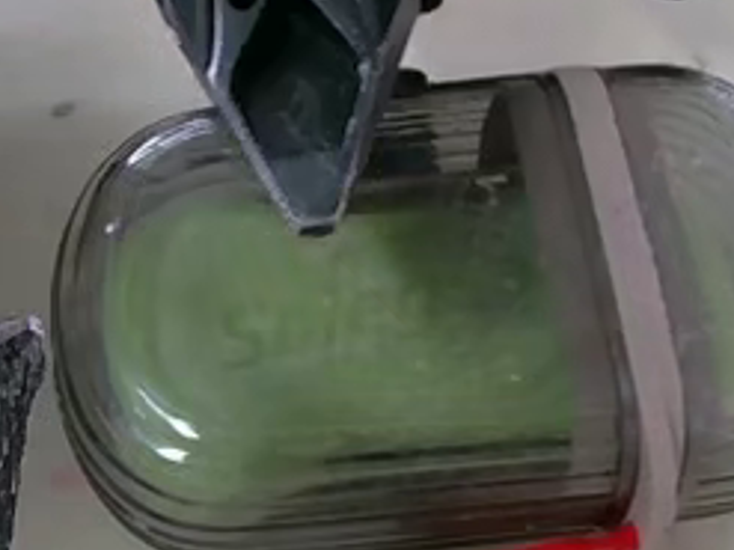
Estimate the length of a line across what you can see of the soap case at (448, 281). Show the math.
Physical size ≈ 6.5 cm
Edges: (427, 87), (478, 548)
Apparent size = √((478 − 427)² + (548 − 87)²) = 464 px
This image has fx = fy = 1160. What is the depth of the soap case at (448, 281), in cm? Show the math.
Distance = focal length × physical size ÷ apparent size = 1160 × 6.5 ÷ 464 = 16.2 cm
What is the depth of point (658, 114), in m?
0.162
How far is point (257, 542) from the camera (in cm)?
15.5
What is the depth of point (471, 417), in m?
0.146
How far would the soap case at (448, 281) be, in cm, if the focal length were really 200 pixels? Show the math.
Distance = focal length × physical size ÷ apparent size = 200 × 6.5 ÷ 464 = 2.8 cm
